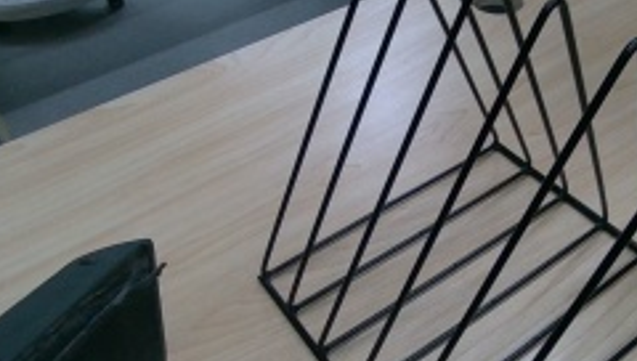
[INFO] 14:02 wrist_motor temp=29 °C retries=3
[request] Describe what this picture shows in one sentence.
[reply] A black wire rack stands on a light wood-grain table, with a dark gripper part at the lower left and a grey floor beyond the table.
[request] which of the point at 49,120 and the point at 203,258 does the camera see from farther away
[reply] The point at 49,120
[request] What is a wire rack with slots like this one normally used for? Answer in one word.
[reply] Holding
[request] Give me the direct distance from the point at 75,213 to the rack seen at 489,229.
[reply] 0.269 m
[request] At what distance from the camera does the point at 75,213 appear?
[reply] 0.392 m
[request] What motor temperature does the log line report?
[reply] 29 °C
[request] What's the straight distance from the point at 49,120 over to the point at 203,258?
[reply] 1.242 m
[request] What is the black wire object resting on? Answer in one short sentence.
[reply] It is resting on a wooden-looking table.
